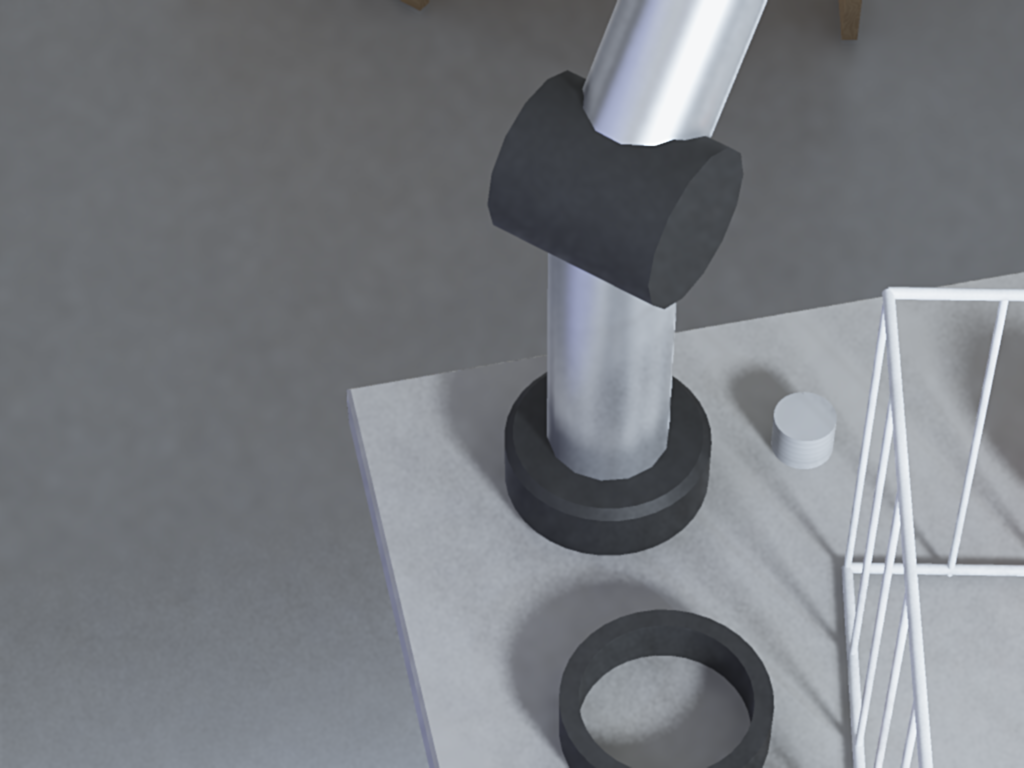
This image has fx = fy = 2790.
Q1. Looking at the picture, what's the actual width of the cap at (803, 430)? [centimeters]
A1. 3 cm.

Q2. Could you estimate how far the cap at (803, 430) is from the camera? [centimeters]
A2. 130 cm.

